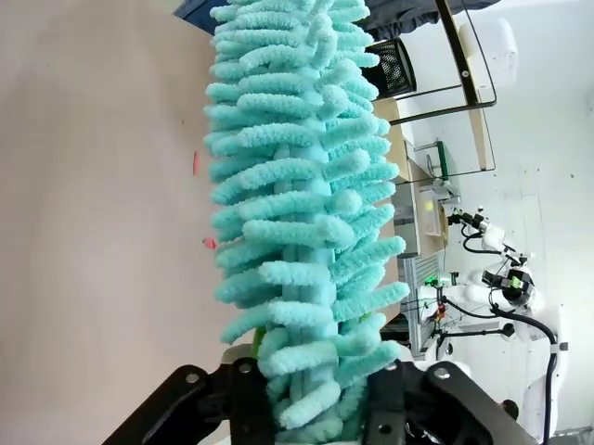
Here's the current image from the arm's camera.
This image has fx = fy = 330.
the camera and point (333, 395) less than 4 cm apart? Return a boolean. False
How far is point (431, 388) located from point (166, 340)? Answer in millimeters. 347 mm
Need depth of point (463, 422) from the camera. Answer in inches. 3.2 in
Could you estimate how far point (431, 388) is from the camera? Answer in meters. 0.093 m
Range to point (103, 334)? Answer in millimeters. 296 mm
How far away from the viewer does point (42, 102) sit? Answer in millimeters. 250 mm
